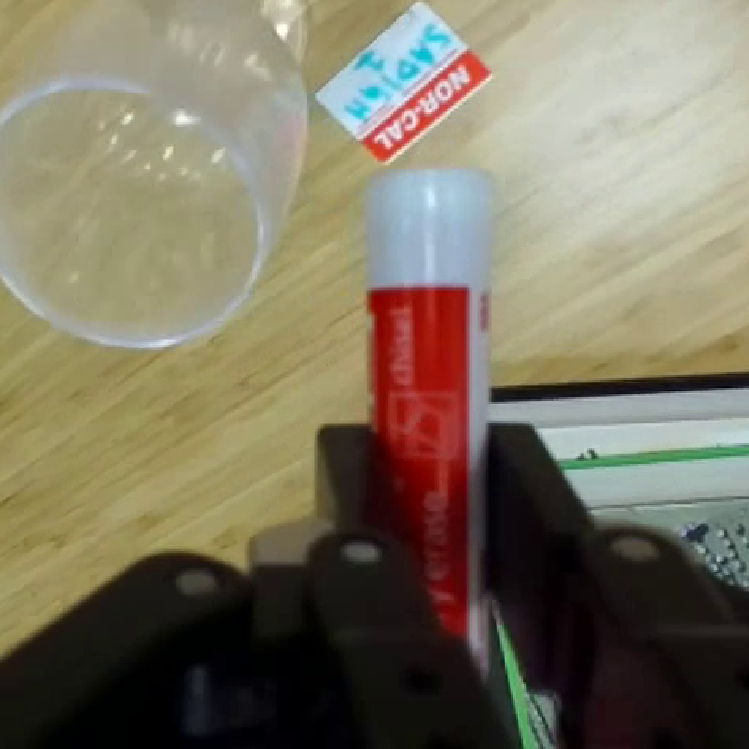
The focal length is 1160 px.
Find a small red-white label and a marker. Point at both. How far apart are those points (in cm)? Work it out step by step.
Small red-white label: pixel (420, 322), depth: about 15.7 cm
Marker: pixel (426, 203), depth: about 15.7 cm
Gap across the image: about 1.6 cm
Depth gap = 15.7 - 15.7 = 0.0 cm
Distance = sqrt(gap across the image^2 + depth gap^2) = sqrt(1.6^2 + 0.0^2) = 1.6 cm
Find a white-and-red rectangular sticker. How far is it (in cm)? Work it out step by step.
Position in the image: (412, 76)
Edge pixels: (350, 132), (456, 36)
Size in pixels = sqrt((456 - 350)^2 + (132 - 36)^2) = 143 px
True size: about 5.0 cm
Distance from the camera = focal length * true size / size in pixels = 1160 * 5.0 / 143 = 40.6 cm
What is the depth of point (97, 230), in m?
0.327
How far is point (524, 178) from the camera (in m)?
0.426
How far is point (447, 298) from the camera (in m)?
0.156
